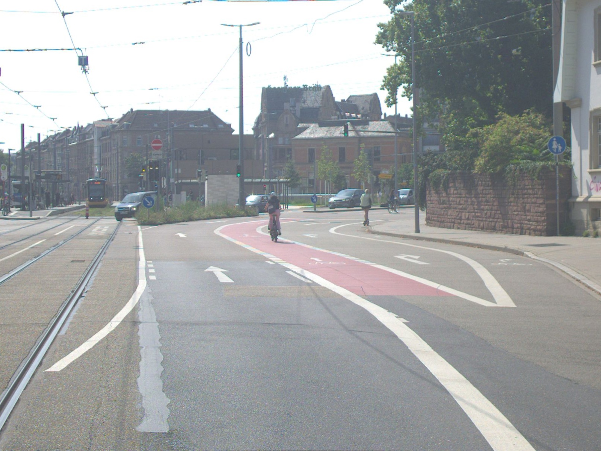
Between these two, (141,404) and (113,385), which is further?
(113,385)

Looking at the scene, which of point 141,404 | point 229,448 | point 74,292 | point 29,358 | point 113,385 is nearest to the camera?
point 229,448

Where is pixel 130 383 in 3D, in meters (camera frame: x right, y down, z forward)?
(-1.32, 1.21, 9.95)

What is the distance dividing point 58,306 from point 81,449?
30.6ft

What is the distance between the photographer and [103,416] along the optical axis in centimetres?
856

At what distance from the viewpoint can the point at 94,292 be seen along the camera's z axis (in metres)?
19.1

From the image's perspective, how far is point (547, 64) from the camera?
5276 cm

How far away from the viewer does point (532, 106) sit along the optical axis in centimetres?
5159

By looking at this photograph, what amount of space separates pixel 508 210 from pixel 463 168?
22.1 feet

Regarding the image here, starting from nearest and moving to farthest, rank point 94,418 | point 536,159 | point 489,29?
point 94,418 → point 536,159 → point 489,29

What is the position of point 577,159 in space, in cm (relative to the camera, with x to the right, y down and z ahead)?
(895, -212, 4149)

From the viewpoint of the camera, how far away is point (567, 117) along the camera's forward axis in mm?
43857

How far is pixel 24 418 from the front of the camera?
853 centimetres

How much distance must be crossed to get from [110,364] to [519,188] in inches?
1437

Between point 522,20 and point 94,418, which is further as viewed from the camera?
point 522,20

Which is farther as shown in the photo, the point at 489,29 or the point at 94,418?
the point at 489,29

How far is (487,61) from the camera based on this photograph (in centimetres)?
5360

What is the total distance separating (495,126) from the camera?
48007 millimetres

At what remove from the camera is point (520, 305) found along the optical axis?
60.2 ft

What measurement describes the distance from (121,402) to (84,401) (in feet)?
0.91

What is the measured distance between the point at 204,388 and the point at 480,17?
45.2 m

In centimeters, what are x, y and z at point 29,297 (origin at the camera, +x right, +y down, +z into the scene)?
(-375, 98, 1777)

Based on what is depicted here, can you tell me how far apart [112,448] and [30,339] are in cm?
555
